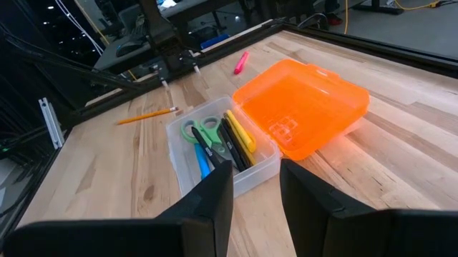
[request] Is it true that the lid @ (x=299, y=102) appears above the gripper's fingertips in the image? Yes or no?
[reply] yes
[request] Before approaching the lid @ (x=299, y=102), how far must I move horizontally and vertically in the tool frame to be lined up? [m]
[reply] right by 0.102 m; down by 0.042 m
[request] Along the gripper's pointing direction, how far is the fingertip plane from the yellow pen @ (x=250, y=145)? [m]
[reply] 0.215 m
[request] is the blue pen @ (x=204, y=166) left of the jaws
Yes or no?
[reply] yes
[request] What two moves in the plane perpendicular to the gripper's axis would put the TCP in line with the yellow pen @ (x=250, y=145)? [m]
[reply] right by 0.015 m; down by 0.088 m
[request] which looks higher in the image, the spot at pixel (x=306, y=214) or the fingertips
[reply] the fingertips
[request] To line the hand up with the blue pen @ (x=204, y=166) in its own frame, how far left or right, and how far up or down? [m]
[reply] left by 0.053 m; down by 0.114 m
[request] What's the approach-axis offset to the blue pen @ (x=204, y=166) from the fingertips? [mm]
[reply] 197 mm
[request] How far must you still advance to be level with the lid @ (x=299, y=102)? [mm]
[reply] 290 mm
